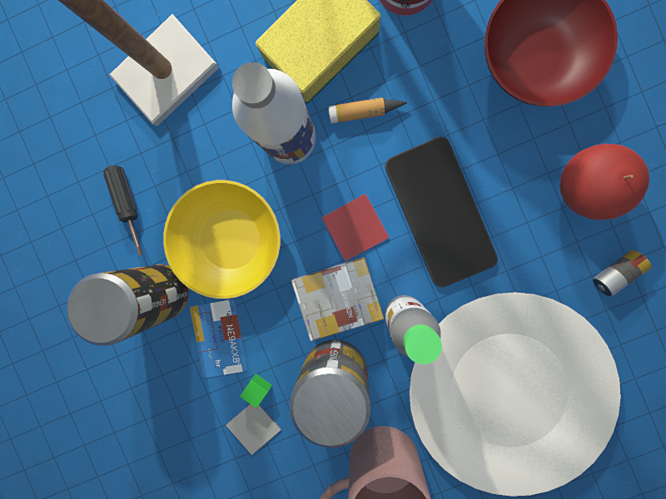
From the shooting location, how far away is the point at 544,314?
0.457 metres

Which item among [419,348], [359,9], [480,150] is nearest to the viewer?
[419,348]

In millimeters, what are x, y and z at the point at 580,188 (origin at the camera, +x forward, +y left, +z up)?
(409, -243, 60)

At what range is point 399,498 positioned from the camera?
467 millimetres

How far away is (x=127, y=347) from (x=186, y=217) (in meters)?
0.175

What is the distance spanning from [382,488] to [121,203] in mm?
443

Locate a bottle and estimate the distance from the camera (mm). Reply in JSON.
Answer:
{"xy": [272, 112], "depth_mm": 333}

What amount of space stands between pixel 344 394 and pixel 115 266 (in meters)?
0.314

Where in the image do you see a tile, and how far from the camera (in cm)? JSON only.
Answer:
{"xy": [355, 227], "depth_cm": 47.5}

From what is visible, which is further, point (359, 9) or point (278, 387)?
point (278, 387)

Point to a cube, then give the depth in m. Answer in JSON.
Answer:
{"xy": [255, 391], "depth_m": 0.467}

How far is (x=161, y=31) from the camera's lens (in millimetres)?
467

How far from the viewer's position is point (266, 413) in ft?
1.606

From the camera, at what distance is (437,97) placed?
468 millimetres

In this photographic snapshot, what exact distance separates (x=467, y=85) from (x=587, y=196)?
0.573ft

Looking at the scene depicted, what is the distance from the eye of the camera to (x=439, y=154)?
0.462m

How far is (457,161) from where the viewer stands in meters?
0.462

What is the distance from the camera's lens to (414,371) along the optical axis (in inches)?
18.22

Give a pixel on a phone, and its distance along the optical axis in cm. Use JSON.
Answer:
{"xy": [441, 212], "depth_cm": 46.4}

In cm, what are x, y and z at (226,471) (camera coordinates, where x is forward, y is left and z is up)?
(49.6, 12.6, -26.5)

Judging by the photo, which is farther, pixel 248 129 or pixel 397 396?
pixel 397 396
